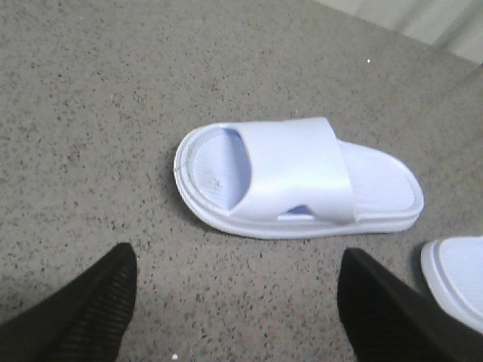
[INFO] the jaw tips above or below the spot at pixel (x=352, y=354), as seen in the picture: above
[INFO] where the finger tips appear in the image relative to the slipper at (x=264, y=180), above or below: below
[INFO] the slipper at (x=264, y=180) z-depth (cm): 26
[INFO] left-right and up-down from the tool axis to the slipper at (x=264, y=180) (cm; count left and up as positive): (-2, -3)
